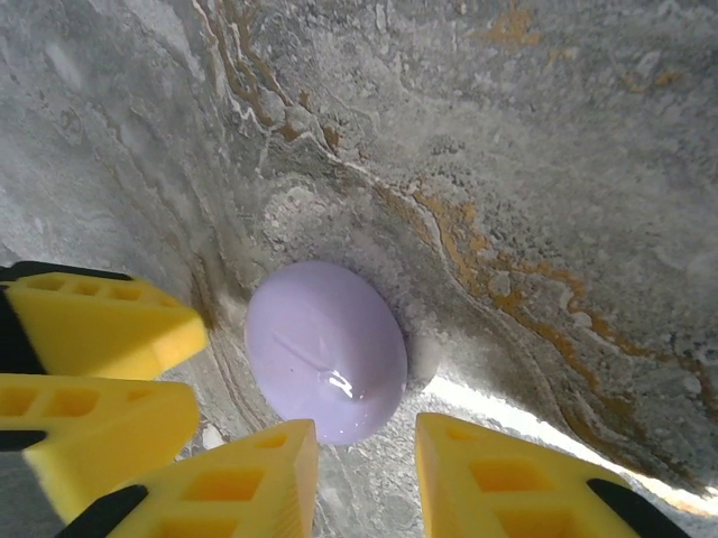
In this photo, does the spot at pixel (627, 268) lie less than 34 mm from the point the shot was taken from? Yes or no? No.
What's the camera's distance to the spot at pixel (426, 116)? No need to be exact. ~94 mm.
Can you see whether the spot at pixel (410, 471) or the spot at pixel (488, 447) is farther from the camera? The spot at pixel (410, 471).
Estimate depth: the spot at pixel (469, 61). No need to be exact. ~86 mm.
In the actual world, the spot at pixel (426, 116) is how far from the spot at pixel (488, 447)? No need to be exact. ~67 mm.
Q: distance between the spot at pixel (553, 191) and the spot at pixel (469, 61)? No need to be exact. ~31 mm.
